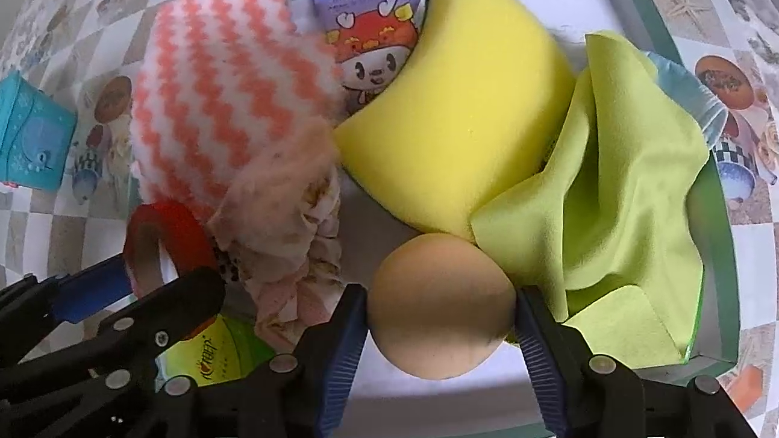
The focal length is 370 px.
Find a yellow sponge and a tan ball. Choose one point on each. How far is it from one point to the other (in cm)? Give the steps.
Yellow sponge: at (471, 117), depth ≈ 12.3 cm
Tan ball: at (441, 305), depth ≈ 10.9 cm
Gap across the image ≈ 6.0 cm
Depth gap = 12.3 - 10.9 = 1.4 cm
Total distance = sqrt(gap across the image^2 + depth gap^2) = sqrt(6.0^2 + 1.4^2) = 6.2 cm
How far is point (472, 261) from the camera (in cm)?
11.4
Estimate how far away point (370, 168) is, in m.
0.114
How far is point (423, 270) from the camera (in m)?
0.112
